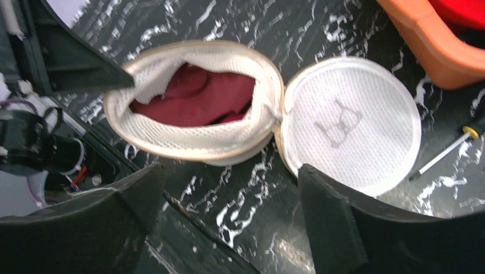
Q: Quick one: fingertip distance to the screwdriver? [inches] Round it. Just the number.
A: 10
